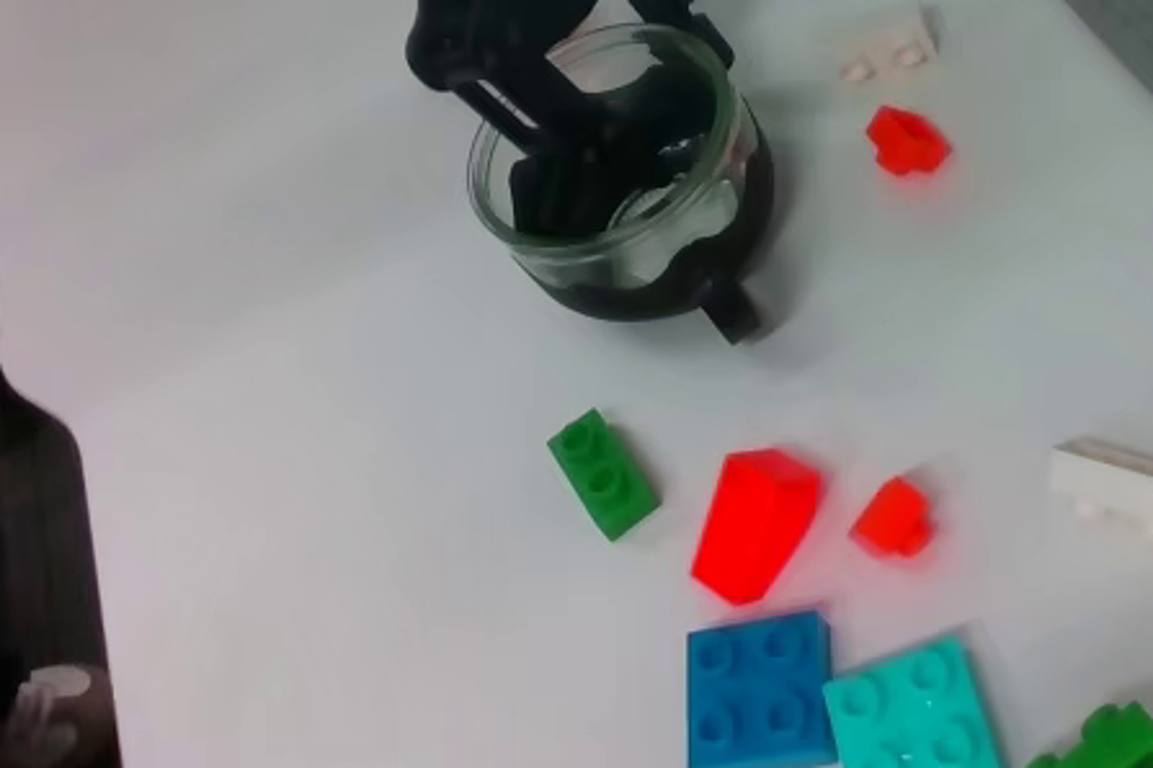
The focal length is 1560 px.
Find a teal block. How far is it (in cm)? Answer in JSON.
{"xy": [909, 715], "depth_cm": 32.9}
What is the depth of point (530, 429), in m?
0.423
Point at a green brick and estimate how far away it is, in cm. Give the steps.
Position in the image: (586, 447)
Edges: (577, 492), (631, 456)
Size in pixels = √((631 − 577)² + (492 − 456)²) = 65 px
True size ≈ 1.6 cm
Depth = focal length × true size ÷ size in pixels = 1560 × 1.6 ÷ 65 = 38.4 cm
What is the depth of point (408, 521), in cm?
41.9
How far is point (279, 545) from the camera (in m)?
0.430
